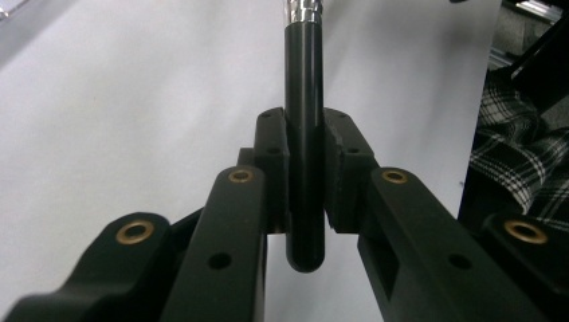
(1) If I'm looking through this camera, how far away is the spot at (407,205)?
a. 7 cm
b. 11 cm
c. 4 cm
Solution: a.
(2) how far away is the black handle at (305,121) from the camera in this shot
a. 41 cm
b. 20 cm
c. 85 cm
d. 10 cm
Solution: d.
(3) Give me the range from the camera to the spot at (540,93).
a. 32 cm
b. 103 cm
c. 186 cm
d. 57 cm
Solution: a.
